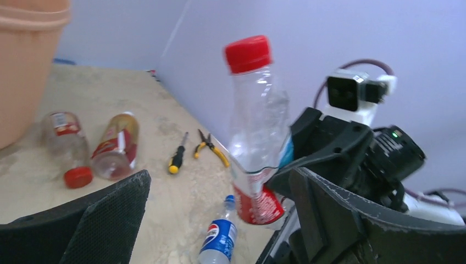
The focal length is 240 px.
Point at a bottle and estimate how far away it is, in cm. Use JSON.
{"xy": [216, 252], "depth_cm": 39.5}
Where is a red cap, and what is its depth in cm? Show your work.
Location: (248, 57)
Edge pixels: (227, 60), (269, 48)
Span in the image = sqrt((269 - 227)^2 + (60 - 48)^2) = 44 px
Physical span: about 3.0 cm
Distance = focal length * physical span / span in the image = 240 * 3.0 / 44 = 16.4 cm
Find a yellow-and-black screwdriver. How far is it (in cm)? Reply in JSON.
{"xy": [175, 163], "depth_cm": 55.0}
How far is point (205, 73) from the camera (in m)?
0.841
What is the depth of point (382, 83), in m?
0.247
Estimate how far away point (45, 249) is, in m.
0.062
